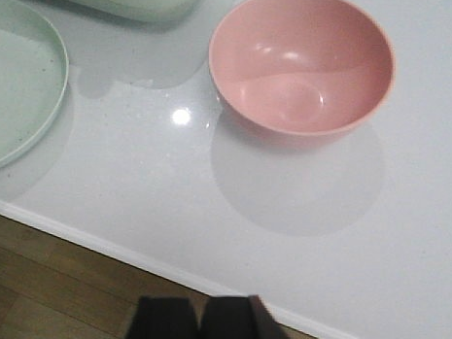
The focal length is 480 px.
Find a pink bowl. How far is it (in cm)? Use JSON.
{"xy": [302, 63], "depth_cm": 40.0}
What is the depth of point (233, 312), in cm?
10.0
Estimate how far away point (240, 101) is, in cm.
38.3
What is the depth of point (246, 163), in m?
0.382
